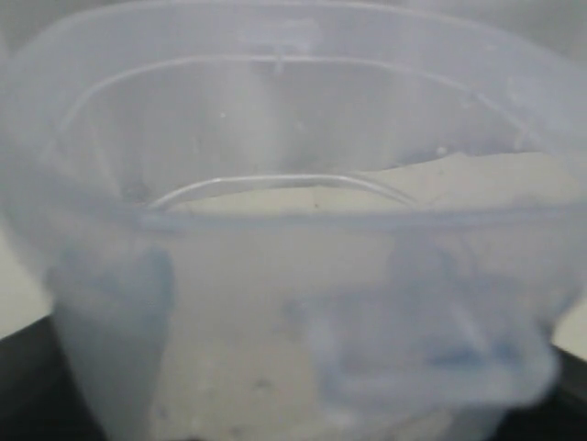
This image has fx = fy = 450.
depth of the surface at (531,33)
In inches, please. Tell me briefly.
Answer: From where the picture was taken, the surface at (531,33) is about 13.0 inches away.
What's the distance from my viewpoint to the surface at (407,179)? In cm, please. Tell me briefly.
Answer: Relative to the camera, the surface at (407,179) sits at a depth of 35.2 centimetres.
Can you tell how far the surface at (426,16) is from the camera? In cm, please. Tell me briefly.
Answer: Seen from the camera, the surface at (426,16) lies at a depth of 31.2 centimetres.
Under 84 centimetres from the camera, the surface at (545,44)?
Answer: yes
